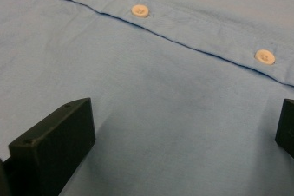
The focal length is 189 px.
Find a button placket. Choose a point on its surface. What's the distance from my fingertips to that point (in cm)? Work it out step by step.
Where the fingertips would meet: at (184, 104), depth: about 11.4 cm
Button placket: at (264, 56), depth: about 14.9 cm
Forward = object depth - fingertip depth = 14.9 - 11.4 = 3.5 cm
Right of the fingertips: about 6.7 cm
Down from the fingertips: about -3.5 cm
Distance = sqrt(forward^2 + right^2 + down^2) = sqrt(3.5^2 + 6.7^2 + (-3.5)^2) = 8.3 cm
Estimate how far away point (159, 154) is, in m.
0.095
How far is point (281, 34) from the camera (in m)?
0.168
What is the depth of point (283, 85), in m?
0.132
